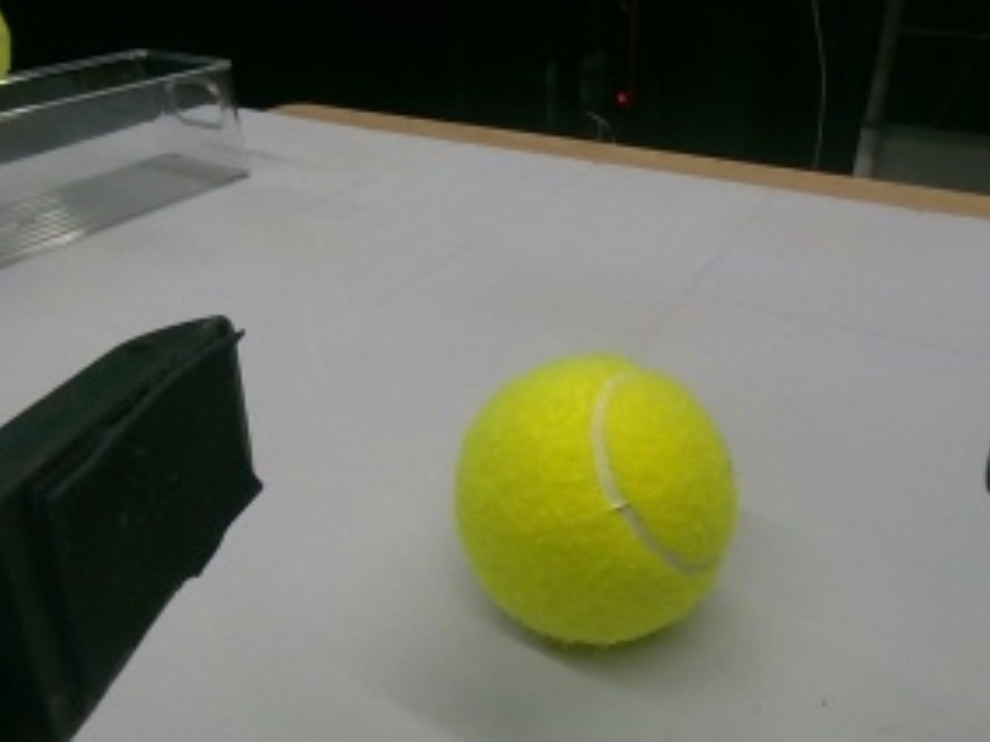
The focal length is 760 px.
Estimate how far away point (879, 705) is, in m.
0.169
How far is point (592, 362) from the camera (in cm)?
17.7
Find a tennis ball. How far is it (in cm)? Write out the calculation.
Pixel: (596, 502)
Opposite edges: (596, 355), (596, 642)
Apparent span = 642 - 355 = 287 px
Physical span ≈ 6.2 cm
Distance from the camera = focal length * physical span / apparent span = 760 * 6.2 / 287 = 16.4 cm
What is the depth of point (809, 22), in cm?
156.4
